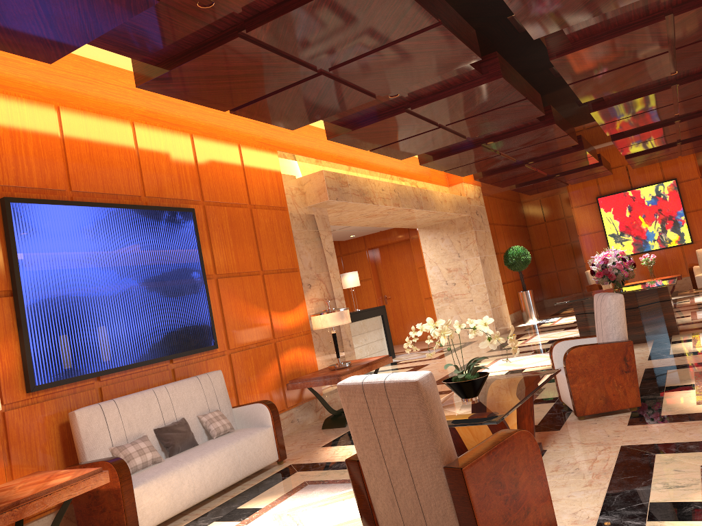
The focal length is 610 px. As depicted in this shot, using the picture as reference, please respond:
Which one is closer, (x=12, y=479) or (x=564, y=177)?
(x=12, y=479)

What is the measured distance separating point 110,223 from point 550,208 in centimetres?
1649

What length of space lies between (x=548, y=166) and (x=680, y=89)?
13.9ft

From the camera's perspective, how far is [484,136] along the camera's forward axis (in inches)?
359

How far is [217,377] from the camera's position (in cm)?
570

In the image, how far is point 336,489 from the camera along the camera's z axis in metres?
4.45

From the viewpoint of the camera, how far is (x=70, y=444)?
458 cm

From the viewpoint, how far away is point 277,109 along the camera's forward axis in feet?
19.3

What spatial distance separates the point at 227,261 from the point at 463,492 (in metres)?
4.58

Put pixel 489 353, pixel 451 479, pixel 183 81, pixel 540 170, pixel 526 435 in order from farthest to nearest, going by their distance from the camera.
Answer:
1. pixel 540 170
2. pixel 489 353
3. pixel 183 81
4. pixel 526 435
5. pixel 451 479

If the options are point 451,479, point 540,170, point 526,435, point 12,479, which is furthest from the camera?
point 540,170

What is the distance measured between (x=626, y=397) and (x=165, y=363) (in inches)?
157

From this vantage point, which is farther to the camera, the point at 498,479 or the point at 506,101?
the point at 506,101

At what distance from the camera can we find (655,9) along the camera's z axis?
216 inches

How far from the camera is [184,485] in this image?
4487 mm

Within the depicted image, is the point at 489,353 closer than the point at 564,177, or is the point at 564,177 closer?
the point at 489,353

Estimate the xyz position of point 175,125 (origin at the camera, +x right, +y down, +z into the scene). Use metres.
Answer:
(-1.85, -1.20, 6.42)

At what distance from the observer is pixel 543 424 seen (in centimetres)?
511

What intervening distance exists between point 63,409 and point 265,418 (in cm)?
172

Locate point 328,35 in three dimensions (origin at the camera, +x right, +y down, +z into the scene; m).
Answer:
(-0.17, -1.51, 4.50)

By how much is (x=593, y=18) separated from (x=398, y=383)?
169 inches

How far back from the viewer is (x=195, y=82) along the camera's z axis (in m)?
4.87

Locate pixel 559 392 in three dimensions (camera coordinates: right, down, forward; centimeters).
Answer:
(193, 143, 561)
